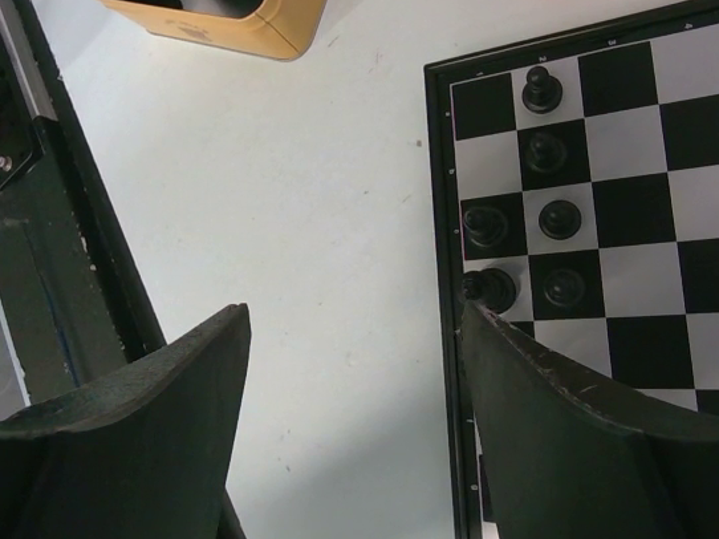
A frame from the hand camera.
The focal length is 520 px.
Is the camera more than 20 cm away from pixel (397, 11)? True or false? true
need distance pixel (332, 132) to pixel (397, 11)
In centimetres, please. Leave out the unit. 9.2
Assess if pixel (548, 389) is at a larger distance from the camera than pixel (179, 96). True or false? false
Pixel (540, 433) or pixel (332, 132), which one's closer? pixel (540, 433)
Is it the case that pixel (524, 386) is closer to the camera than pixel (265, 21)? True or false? true
